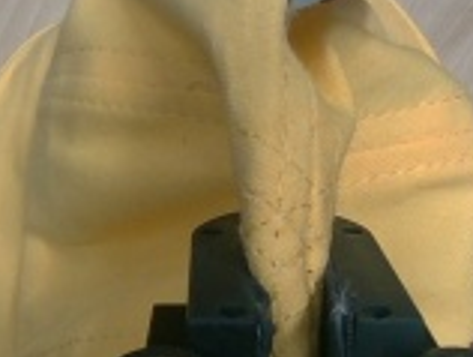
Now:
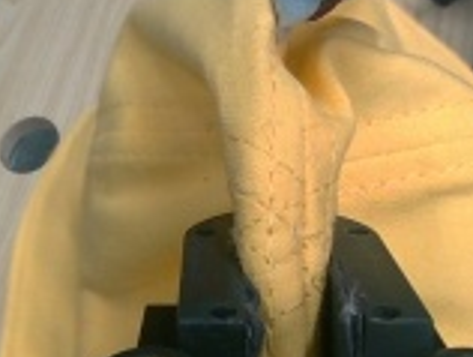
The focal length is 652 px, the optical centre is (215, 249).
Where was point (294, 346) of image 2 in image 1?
moved
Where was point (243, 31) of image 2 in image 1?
moved
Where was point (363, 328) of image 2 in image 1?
on the gripper
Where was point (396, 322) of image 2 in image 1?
on the gripper
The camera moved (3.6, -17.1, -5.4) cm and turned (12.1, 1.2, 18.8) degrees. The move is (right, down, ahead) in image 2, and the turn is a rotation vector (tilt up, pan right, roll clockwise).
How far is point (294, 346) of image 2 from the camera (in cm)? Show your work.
In image 1: it moved, so can't triangulate
Estimated depth ≈ 8.8 cm
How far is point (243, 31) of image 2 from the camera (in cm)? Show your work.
In image 1: it moved, so can't triangulate
Estimated depth ≈ 9.3 cm
